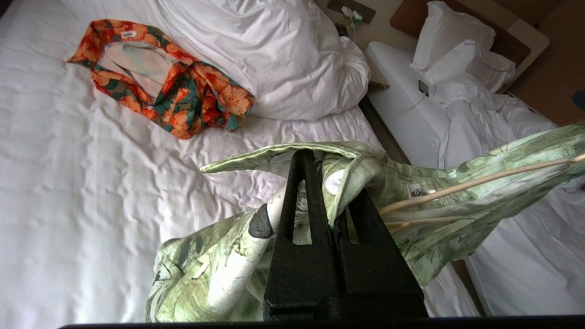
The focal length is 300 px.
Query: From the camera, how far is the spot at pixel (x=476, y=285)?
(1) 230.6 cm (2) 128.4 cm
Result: 2
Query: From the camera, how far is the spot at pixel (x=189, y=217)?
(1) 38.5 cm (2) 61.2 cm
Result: 2
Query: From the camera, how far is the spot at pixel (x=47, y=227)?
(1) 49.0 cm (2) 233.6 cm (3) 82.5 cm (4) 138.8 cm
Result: 1
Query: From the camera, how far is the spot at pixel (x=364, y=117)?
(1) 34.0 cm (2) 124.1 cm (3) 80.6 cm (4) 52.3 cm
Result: 2
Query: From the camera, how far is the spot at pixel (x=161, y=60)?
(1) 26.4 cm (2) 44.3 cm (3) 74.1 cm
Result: 3
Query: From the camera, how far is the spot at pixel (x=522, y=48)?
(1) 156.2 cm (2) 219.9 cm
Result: 2
